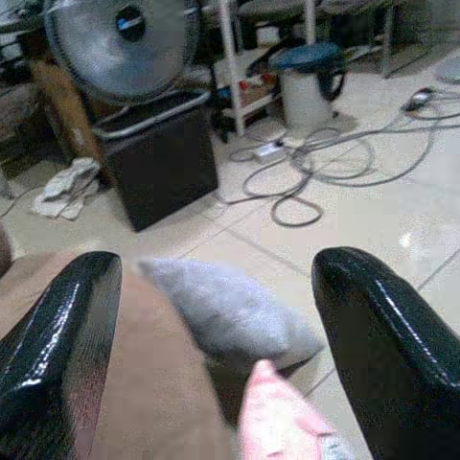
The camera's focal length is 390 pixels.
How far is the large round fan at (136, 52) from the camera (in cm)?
121.7
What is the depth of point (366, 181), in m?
1.278
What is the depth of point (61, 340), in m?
0.064
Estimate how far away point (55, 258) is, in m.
0.699
